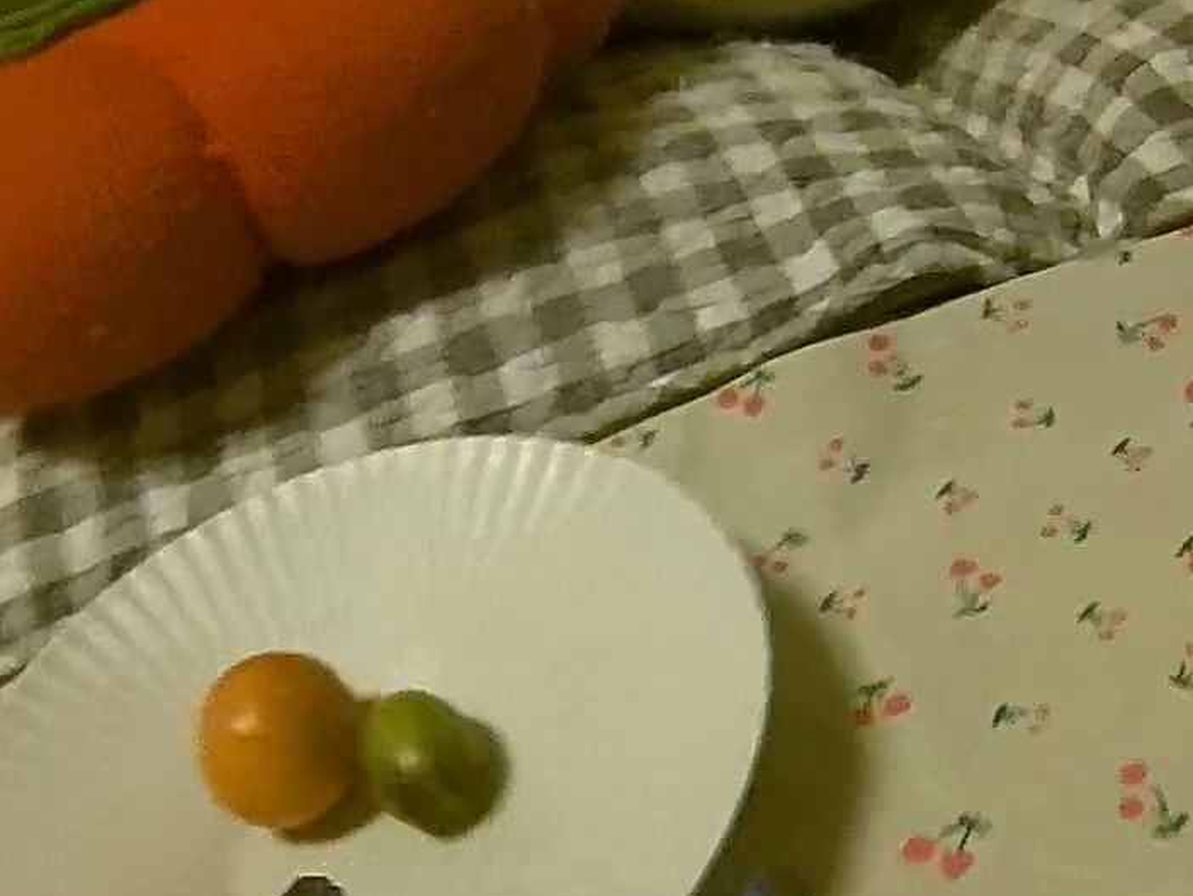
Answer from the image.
To centre the large orange pumpkin cushion at (206, 157) by extending the frame, which side should I extend, right or left? Answer: left
Nudging the small orange fruit at (277, 738) so it sits further from the image's vertical centre line means moving it which way, right or left? Answer: left
